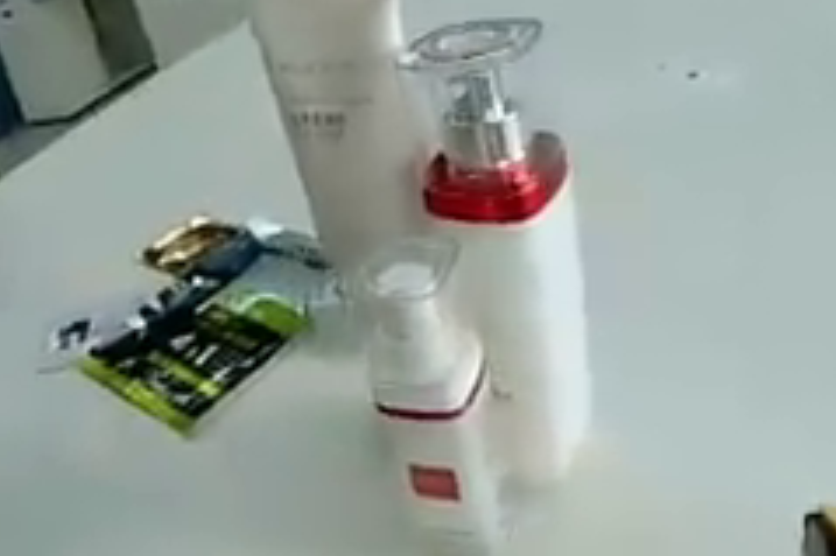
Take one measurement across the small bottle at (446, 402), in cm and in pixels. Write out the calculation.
Real size ≈ 3.0 cm
Edge pixels: (377, 411), (485, 397)
Size in pixels = √((485 − 377)² + (411 − 397)²) = 109 px
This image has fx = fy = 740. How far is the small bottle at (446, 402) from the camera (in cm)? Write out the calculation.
Distance from the camera = focal length × real size ÷ size in pixels = 740 × 3.0 ÷ 109 = 20.4 cm
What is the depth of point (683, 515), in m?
0.225
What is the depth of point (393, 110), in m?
0.221
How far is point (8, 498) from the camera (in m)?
0.307
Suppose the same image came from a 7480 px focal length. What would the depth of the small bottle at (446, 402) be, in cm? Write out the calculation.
Distance from the camera = focal length × real size ÷ size in pixels = 7480 × 3.0 ÷ 109 = 205.9 cm
